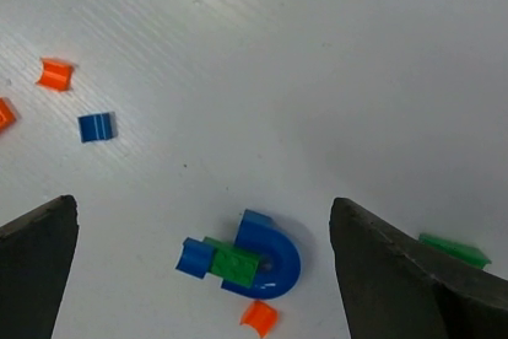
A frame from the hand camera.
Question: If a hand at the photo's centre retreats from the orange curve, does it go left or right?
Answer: right

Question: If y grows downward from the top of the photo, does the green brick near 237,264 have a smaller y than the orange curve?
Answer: no

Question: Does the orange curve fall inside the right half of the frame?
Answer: no

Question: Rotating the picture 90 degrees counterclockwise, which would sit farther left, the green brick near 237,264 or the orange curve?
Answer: the orange curve

